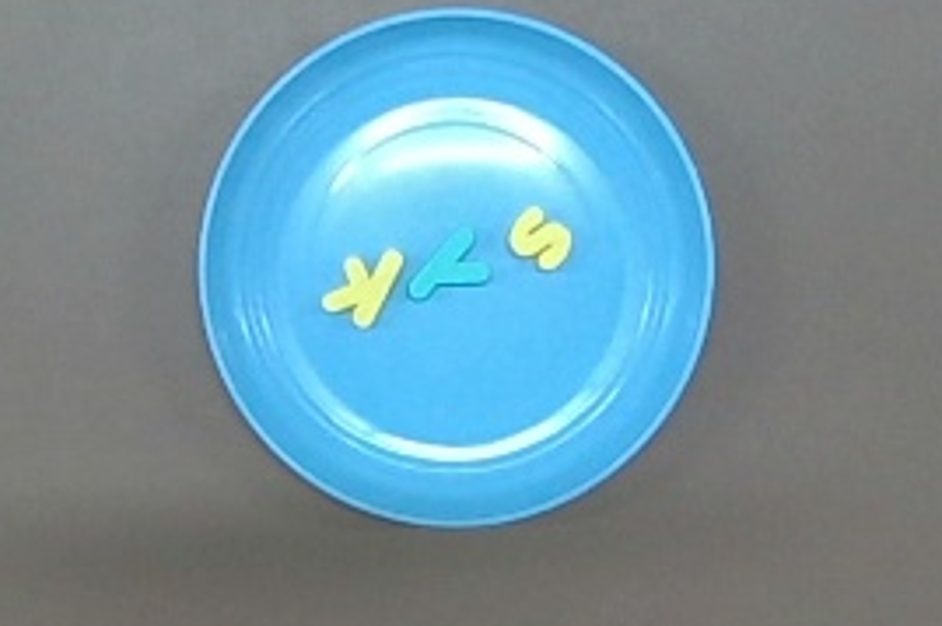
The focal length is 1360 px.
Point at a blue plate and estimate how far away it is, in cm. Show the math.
Position in the image: (453, 236)
Edges: (456, 12), (456, 526)
Size in pixels = 526 - 12 = 514 px
True size: about 19.7 cm
Depth = focal length * true size / size in pixels = 1360 * 19.7 / 514 = 52.1 cm
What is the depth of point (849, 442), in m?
0.563
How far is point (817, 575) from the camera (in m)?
0.572
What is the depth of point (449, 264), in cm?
53.4
